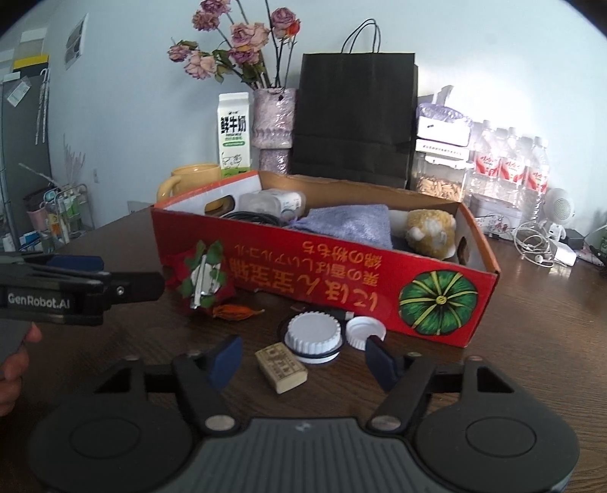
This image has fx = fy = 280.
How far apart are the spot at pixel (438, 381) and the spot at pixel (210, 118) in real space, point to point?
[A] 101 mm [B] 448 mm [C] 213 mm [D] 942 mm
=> D
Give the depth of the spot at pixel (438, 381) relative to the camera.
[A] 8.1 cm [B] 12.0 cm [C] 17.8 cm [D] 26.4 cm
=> A
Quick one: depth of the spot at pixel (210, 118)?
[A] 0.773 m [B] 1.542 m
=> A
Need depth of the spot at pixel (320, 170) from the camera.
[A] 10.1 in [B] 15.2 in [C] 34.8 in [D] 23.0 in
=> D
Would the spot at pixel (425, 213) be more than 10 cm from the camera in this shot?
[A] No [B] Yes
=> B
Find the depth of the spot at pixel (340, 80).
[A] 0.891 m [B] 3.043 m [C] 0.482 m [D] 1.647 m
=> C
